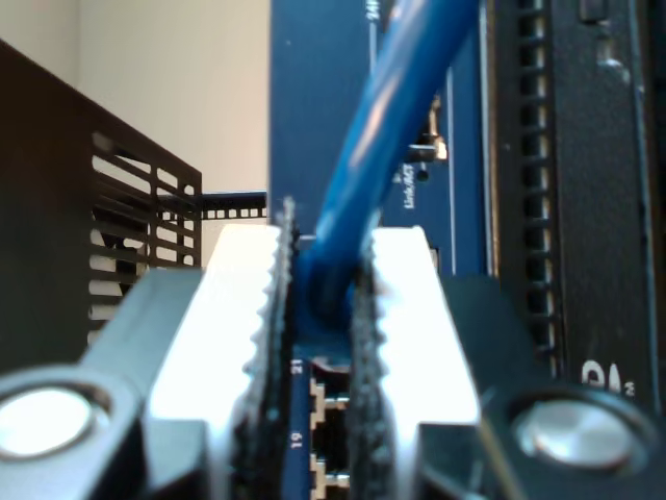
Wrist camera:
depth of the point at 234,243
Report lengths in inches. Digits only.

3.9

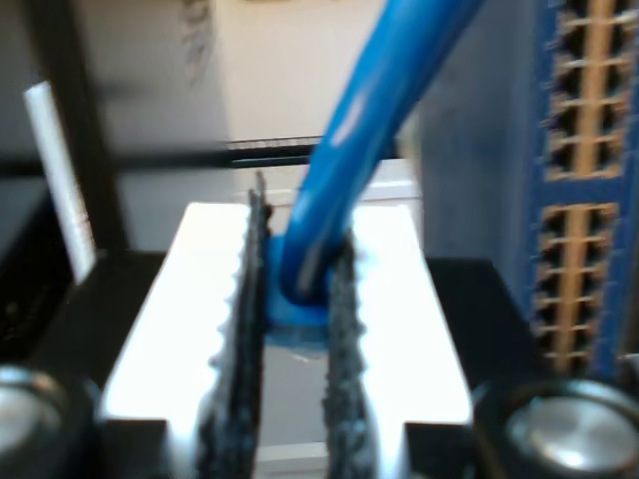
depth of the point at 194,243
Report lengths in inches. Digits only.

3.7

